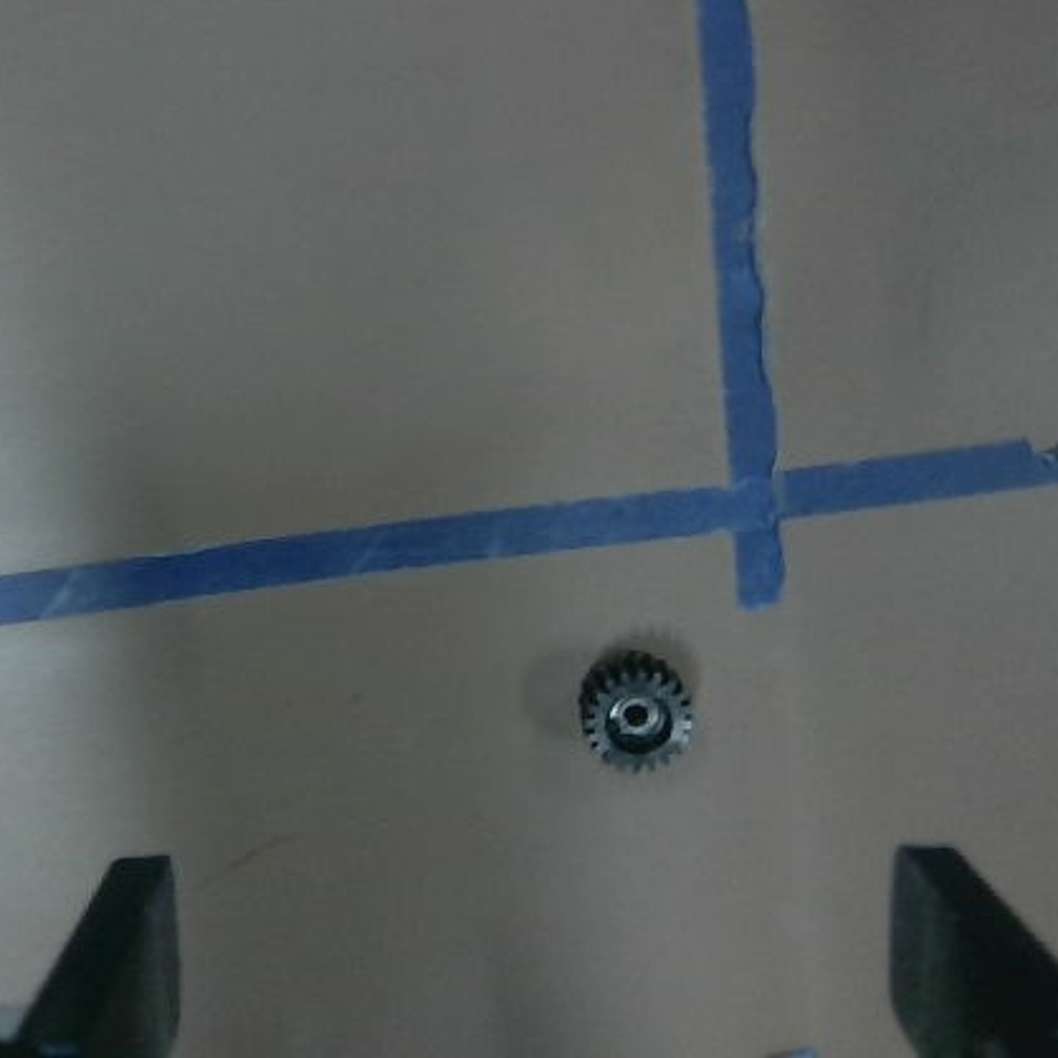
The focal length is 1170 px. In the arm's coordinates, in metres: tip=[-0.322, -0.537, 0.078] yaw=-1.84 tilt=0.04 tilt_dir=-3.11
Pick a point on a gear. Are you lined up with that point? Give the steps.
Gear: pixel (634, 697)
Going straight down, the gripper lands at: (493, 678)
Gap right in the picture ≈ 0.027 m
Gap up in the picture ≈ -0.002 m
Picture right, in the arm's axes = (cos(yaw), sin(yaw)) = (cos(-1.84), sin(-1.84)) = (-0.266, -0.964)
Picture up, in the arm's axes = (-sin(yaw), cos(yaw)) = (0.964, -0.266)
Move = gap right × picture right + gap up × picture up = 0.027 × (-0.266, -0.964) + (-0.002) × (0.964, -0.266) = (-0.009, -0.025) m
New position = tip + move = (-0.322, -0.537) + (-0.009, -0.025) = (-0.331, -0.562) m
Length of the move = √((-0.009)² + (-0.025)²) = 0.027 m
Lined up (within 0.02 m)? 0.027 ≥ 0.02, so no
